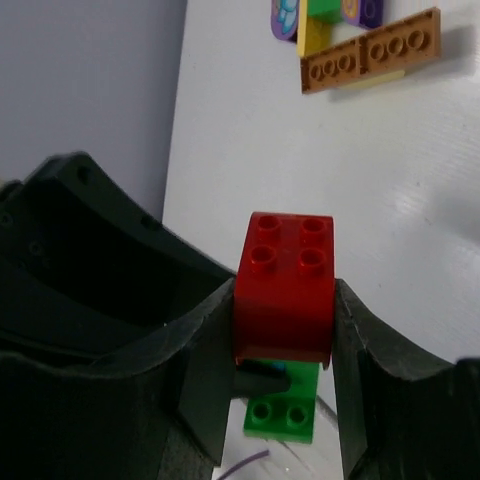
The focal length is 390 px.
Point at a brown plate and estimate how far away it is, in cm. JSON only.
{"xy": [372, 62], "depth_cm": 29.6}
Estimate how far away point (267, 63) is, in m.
0.420
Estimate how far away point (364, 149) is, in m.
0.345
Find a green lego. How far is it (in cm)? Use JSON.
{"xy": [284, 405], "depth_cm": 16.9}
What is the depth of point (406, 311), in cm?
33.7
